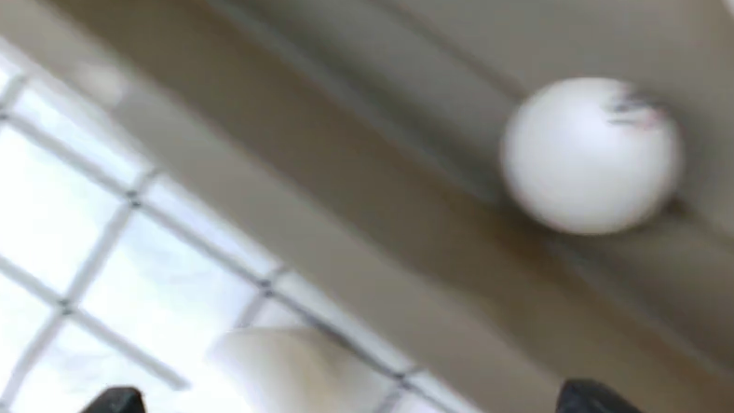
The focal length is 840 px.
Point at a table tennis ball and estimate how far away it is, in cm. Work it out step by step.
Location: (592, 140)
Edge pixels: (501, 156), (682, 156)
Apparent size = 682 − 501 = 181 px
True size ≈ 4.5 cm
Distance from the camera = focal length × true size ÷ apparent size = 840 × 4.5 ÷ 181 = 20.9 cm
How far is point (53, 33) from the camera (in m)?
0.168
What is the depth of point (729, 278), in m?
0.235
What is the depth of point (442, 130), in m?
0.241
